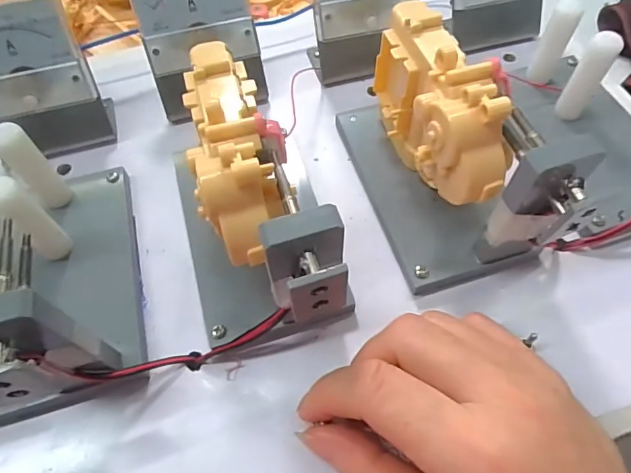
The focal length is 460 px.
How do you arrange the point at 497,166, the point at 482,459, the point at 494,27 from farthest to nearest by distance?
the point at 494,27 → the point at 497,166 → the point at 482,459

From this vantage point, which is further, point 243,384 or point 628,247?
point 628,247

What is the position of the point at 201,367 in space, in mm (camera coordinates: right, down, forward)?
(-52, 60, 212)

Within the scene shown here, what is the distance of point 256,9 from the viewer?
389 mm

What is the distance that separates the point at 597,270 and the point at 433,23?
14.6 centimetres

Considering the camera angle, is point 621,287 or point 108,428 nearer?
point 108,428

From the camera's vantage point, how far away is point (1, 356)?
142mm

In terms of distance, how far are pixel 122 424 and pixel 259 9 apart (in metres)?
0.337

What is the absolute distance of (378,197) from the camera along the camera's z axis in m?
0.246

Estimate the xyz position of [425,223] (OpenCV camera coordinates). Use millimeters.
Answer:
(56, -7, 233)

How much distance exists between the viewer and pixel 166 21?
0.253 meters

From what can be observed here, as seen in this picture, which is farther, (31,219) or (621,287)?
(621,287)

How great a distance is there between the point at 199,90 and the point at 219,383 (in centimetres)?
12.9

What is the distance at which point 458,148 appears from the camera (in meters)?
0.185

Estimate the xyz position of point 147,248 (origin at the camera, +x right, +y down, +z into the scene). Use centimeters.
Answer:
(-8.9, 0.6, 24.4)

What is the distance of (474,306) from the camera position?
0.224 metres

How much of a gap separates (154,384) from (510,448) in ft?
0.484

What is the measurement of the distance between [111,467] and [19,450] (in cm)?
4.1

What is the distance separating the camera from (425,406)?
0.506 ft

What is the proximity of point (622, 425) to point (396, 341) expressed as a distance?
108mm

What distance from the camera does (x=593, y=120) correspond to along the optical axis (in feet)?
0.868

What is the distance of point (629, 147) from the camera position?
0.253 m

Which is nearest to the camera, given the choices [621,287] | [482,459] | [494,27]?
[482,459]
